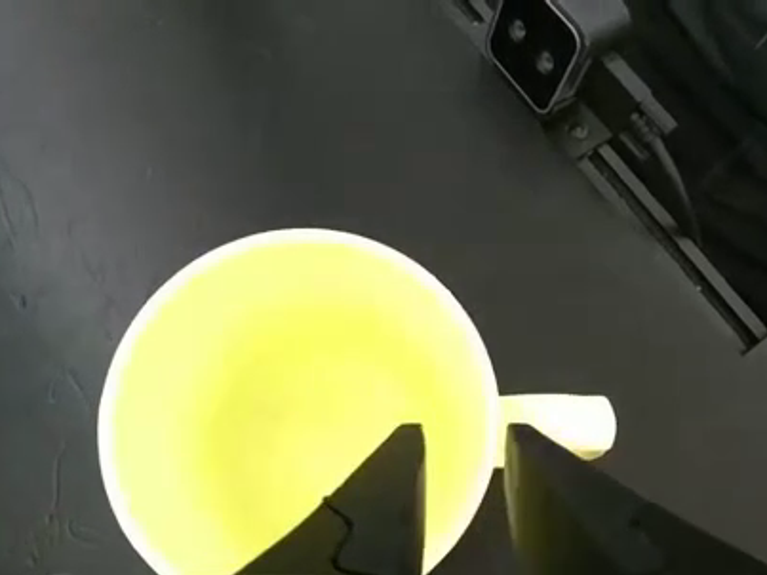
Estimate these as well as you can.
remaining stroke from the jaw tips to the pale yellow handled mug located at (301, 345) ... 7.1 centimetres
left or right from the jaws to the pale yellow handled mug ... left
